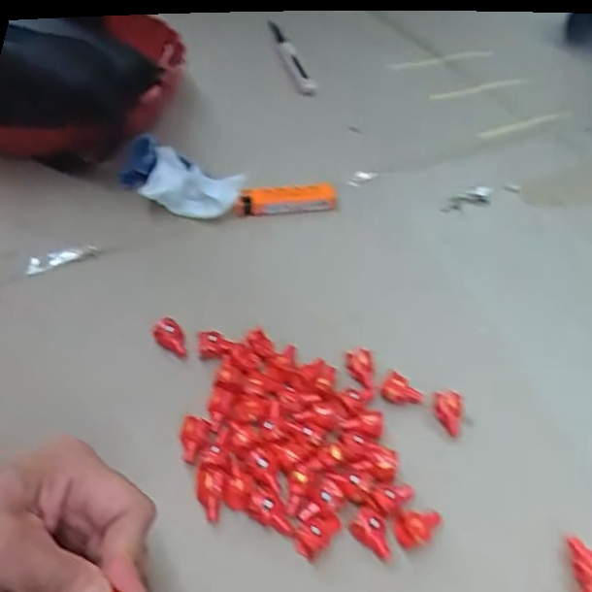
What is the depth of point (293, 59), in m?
0.639
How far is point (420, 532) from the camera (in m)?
0.298
